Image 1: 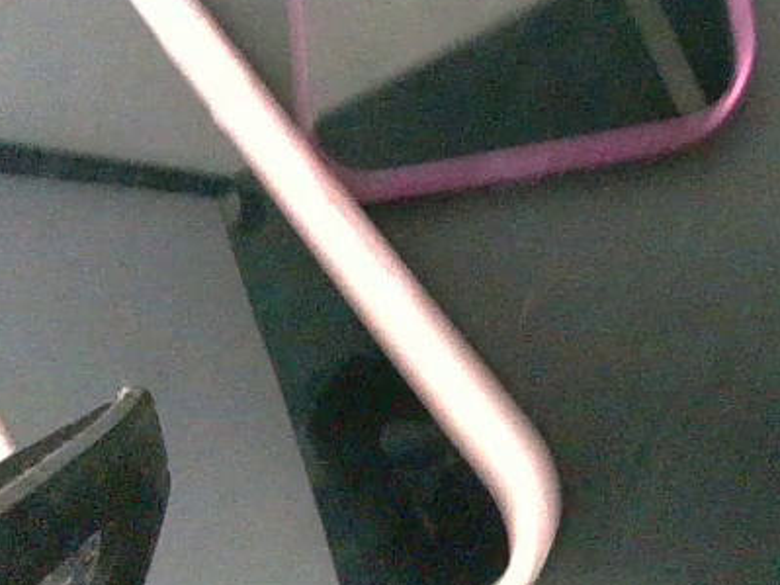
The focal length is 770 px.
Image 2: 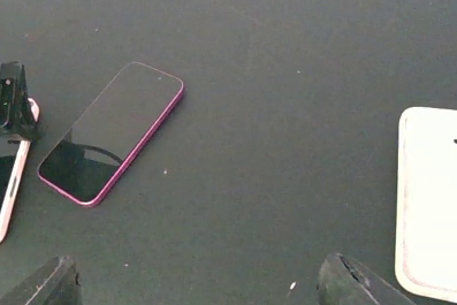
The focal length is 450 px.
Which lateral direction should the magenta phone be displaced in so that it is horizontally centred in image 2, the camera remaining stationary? right
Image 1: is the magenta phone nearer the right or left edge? right
